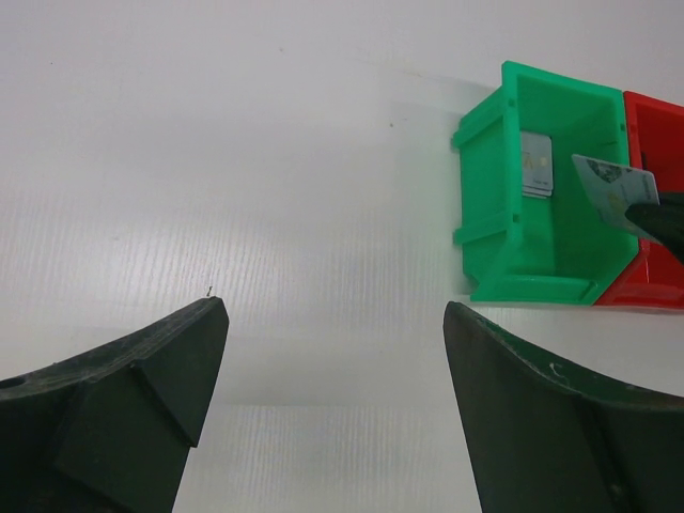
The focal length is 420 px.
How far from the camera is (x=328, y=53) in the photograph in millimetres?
359

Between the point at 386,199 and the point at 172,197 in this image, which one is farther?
the point at 386,199

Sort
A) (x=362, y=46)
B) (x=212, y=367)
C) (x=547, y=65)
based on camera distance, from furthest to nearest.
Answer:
(x=547, y=65) > (x=362, y=46) > (x=212, y=367)

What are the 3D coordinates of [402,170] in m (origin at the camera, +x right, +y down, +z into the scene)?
(0.048, -0.078, 0.361)

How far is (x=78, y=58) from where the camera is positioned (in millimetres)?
300

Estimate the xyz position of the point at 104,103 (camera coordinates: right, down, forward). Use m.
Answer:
(-0.176, -0.114, 0.300)

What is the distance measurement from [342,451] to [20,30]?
379mm

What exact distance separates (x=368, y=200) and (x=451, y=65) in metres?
0.165

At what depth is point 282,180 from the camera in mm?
329

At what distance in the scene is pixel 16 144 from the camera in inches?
11.00

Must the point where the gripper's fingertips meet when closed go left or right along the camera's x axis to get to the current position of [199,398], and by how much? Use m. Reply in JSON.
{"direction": "left", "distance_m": 0.039}

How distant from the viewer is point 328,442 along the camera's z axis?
309mm

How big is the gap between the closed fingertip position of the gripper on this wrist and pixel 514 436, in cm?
7.8

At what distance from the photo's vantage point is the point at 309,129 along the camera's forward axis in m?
0.342

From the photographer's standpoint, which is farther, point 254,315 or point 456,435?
point 456,435

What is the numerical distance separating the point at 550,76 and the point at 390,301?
0.216 metres

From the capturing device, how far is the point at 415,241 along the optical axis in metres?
0.355

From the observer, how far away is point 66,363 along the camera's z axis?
0.087m

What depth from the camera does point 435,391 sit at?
340 millimetres

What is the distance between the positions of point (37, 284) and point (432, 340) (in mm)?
288

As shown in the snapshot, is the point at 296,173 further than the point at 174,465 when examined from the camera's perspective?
Yes

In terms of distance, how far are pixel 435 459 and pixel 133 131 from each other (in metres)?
0.340

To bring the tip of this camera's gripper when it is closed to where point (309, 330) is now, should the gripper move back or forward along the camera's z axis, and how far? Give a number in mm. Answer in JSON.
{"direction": "forward", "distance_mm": 168}

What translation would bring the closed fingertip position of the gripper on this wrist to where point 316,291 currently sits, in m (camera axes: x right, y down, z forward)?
(-0.018, 0.008, 0.175)

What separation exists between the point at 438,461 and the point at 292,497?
0.388 feet

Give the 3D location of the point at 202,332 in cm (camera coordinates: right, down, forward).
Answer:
(-4.3, 2.2, 12.5)

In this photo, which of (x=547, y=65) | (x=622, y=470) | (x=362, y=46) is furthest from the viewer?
(x=547, y=65)
